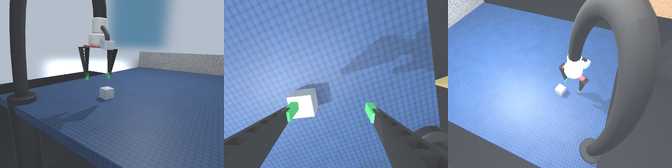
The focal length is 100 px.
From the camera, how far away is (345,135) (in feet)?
0.734

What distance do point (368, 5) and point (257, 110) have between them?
0.939ft

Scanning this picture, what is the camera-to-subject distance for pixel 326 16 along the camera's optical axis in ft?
0.522

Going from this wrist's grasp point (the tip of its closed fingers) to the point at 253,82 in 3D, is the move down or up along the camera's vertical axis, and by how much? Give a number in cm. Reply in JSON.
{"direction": "up", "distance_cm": 2.7}

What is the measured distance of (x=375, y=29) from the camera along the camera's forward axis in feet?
0.543

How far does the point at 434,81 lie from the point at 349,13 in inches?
8.10

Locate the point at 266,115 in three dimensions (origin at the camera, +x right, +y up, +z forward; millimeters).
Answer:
(-148, -67, 207)

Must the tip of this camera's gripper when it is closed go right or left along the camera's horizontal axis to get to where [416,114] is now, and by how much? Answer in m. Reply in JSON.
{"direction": "right", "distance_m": 0.179}

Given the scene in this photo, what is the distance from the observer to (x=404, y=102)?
0.203 metres

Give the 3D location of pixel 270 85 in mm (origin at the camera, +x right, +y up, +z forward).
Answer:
(-126, -4, 190)

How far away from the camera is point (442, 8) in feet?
3.065

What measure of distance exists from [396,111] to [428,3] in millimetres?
1316

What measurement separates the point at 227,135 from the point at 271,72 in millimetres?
188

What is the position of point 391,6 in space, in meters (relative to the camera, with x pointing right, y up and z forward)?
(0.088, 0.124, 0.157)

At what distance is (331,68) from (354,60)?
0.045 m

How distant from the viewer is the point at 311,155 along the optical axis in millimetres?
238

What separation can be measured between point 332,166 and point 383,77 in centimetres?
25.3

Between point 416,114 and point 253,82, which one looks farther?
point 416,114

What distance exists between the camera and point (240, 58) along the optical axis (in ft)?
0.575

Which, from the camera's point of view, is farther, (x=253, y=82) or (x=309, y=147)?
(x=309, y=147)

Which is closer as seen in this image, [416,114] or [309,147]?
[416,114]

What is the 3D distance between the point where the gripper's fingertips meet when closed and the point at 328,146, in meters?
0.175

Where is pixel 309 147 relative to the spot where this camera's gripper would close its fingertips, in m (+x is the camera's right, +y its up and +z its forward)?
(-0.058, -0.126, 0.122)

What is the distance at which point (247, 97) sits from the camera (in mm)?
196

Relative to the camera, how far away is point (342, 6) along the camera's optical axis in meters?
0.156
